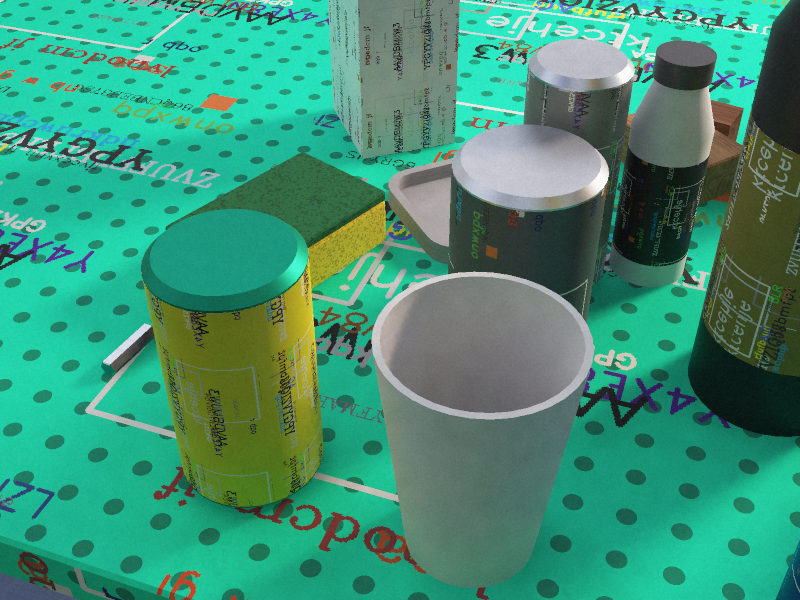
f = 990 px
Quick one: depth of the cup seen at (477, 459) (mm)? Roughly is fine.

Depth: 349 mm.

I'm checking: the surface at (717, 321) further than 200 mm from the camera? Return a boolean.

true

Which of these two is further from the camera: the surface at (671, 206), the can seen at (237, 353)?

It's the surface at (671, 206).

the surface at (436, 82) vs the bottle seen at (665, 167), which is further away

The more distant is the surface at (436, 82).

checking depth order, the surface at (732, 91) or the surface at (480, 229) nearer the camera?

The surface at (480, 229).

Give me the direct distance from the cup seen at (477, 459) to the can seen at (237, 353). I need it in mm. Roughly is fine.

Just about 103 mm.

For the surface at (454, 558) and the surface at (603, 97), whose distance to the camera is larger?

The surface at (603, 97) is further.

